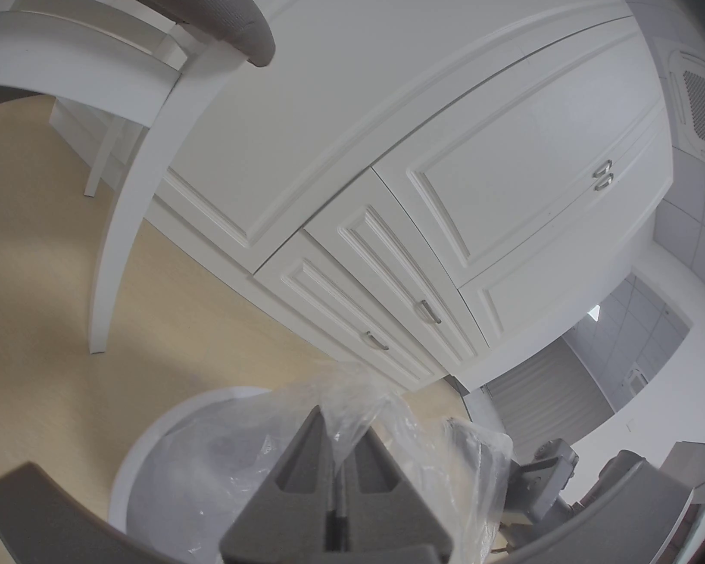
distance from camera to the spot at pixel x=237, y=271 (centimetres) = 51.1
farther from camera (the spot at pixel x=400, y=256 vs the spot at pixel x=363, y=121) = spot at pixel x=400, y=256
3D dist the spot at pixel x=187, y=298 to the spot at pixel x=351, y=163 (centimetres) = 43.9
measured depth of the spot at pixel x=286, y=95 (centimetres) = 31.6
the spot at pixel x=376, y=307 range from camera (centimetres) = 59.7
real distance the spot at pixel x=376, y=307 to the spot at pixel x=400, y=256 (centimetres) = 16.1
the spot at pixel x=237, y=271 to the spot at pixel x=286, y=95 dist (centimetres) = 40.0
